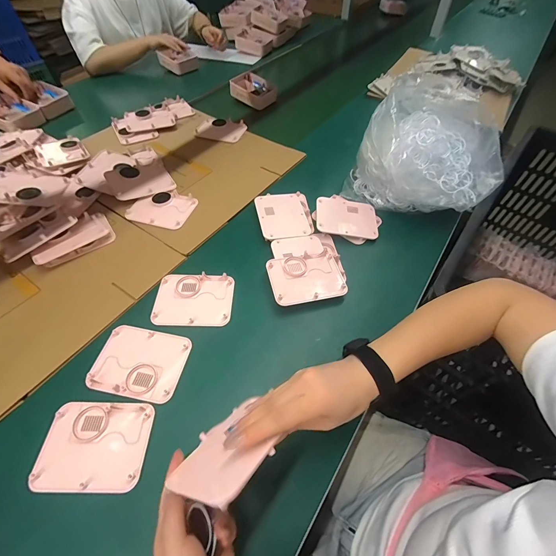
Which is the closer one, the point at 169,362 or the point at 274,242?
the point at 169,362

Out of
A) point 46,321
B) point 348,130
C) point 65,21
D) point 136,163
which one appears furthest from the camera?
point 65,21

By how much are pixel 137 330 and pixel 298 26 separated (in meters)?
1.437

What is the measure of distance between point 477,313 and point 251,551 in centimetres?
35.9

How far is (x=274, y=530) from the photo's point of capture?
331 mm

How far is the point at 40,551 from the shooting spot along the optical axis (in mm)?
318

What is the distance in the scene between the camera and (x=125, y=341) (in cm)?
45.0

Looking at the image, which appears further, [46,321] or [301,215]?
[301,215]

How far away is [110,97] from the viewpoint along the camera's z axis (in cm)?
120.0

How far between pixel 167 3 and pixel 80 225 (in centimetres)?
117.6

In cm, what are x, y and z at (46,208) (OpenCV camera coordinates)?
(-44.5, -13.3, 57.5)

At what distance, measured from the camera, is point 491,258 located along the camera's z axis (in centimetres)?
86.3

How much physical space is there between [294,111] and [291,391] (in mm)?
1015

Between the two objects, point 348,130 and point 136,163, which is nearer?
point 136,163

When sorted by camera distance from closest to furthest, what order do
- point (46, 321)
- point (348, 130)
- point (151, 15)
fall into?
point (46, 321)
point (348, 130)
point (151, 15)

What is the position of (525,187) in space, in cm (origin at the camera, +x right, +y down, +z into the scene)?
(68.8, -25.3, 79.0)

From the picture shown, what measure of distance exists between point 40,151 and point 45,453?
0.672 metres

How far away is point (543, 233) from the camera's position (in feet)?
2.709

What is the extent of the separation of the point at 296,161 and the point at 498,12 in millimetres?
1925

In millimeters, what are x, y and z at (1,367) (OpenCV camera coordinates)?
(-396, 128, 431)

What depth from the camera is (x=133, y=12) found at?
1140mm

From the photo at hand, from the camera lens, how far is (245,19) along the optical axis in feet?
3.906

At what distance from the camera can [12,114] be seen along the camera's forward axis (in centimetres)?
79.7
